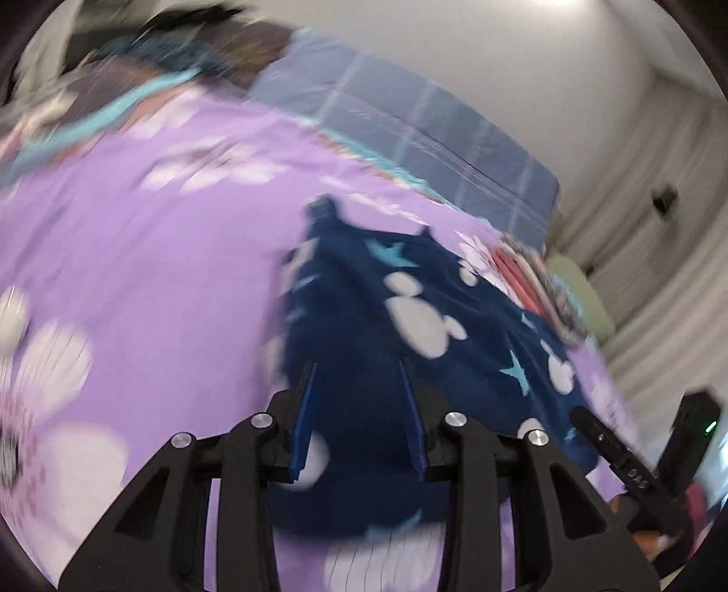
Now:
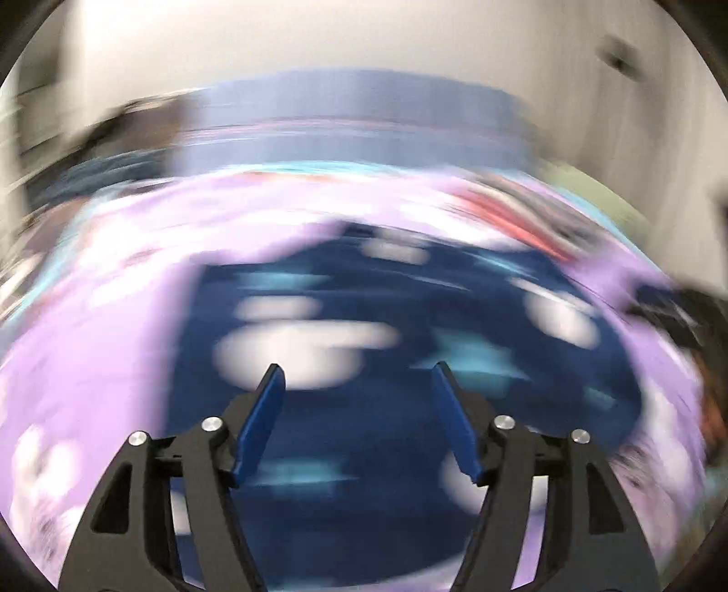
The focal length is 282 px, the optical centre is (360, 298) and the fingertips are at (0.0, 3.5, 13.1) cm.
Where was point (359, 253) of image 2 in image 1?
[443, 264]
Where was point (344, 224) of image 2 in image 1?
[422, 228]
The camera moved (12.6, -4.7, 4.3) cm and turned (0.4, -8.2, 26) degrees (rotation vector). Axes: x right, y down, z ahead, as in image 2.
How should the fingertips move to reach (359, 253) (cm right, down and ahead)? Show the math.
Match in image 1: (443, 264)
Lens distortion: small
Corrected for the turn = (443, 264) rotated by (-0.4, 8.2, -26) degrees = (463, 221)
Parallax in x = 463 - 359 = 104 px
Pixels from centre = 463 - 360 = 103 px
Depth = (focal length * move right - pixels from centre * move ahead) / parallax = (282 * 12.6 - 103 * 4.3) / 104 = (3553.2 - 442.9) / 104 = 3110.3 / 104 = 29.9 cm
Right of the camera = (x - centre x) * depth / focal length = (359 - 360) * 29.9 / 282 = -0.1 cm
Down from the camera = (y - centre y) * depth / focal length = (253 - 298) * 29.9 / 282 = -4.8 cm
From the fingertips = (right, down, depth) - fingertips = (-0.1, -4.8, 29.9) - (0.0, 3.5, 13.1) = (-0.1, -8.3, 16.8) cm
If I closed now, would that point be between the fingertips? no
